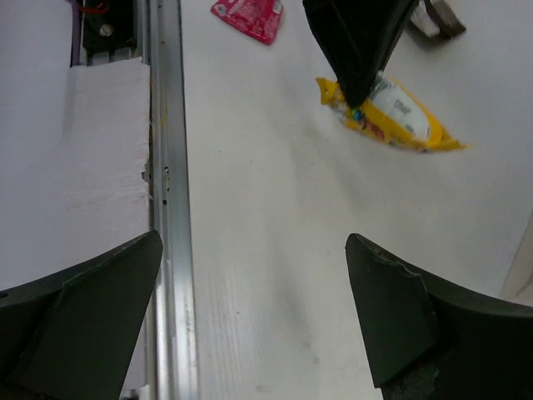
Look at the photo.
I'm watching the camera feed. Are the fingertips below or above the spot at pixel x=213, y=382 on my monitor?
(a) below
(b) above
b
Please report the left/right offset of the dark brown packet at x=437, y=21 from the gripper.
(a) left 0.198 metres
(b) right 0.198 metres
b
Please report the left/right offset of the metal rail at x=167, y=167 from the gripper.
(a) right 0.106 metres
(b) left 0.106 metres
b
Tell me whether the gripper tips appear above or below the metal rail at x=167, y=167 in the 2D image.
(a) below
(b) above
a
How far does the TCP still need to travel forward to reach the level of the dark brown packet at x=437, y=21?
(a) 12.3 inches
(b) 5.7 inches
a
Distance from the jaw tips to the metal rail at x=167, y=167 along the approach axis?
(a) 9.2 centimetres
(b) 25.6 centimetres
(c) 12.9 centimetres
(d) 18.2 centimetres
d
